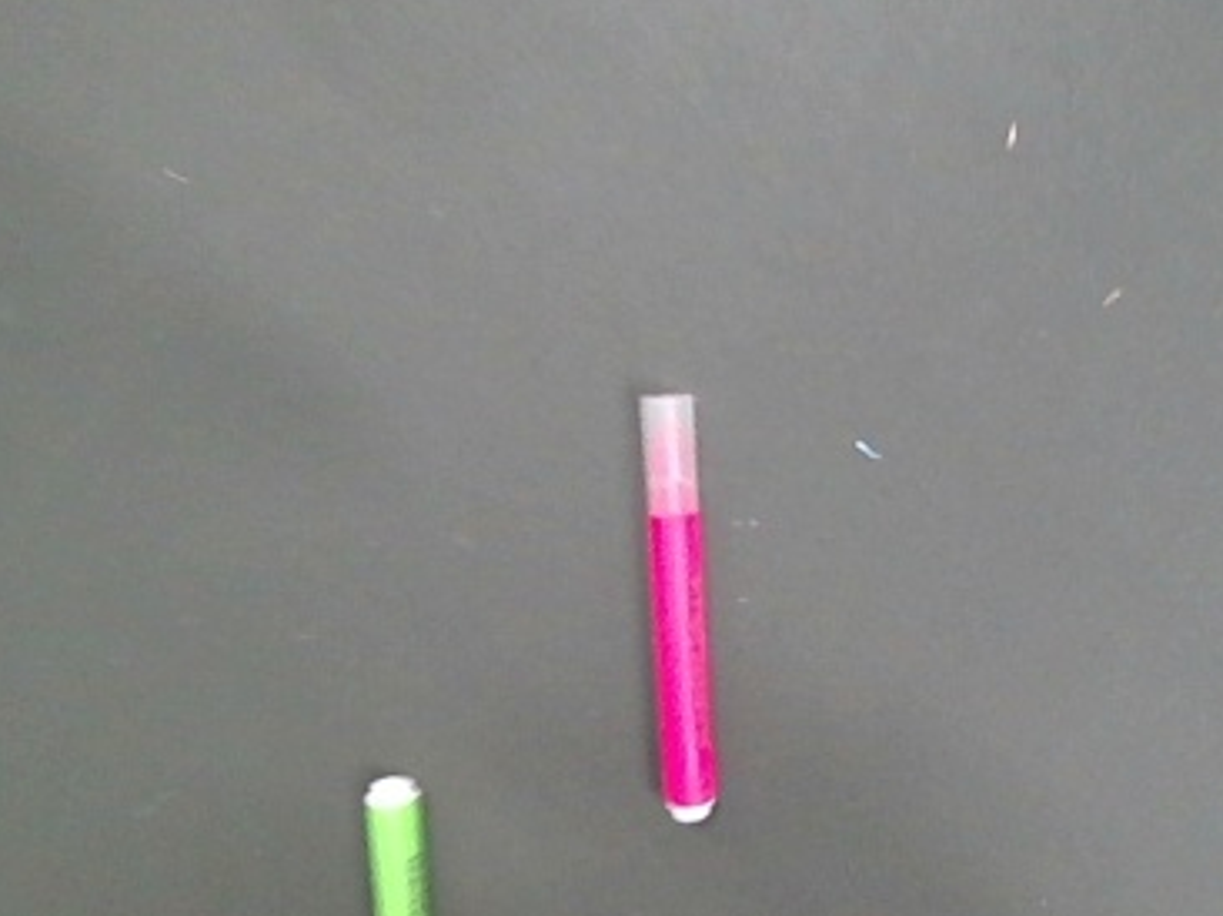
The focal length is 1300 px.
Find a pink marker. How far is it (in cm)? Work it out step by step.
Position in the image: (680, 610)
Edges: (667, 396), (691, 820)
Apparent span = sqrt((691 - 667)^2 + (820 - 396)^2) = 425 px
True span ≈ 13.2 cm
Depth = focal length * true span / apparent span = 1300 * 13.2 / 425 = 40.4 cm
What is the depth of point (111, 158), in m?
0.382
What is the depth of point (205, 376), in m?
0.394
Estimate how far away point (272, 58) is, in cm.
37.4
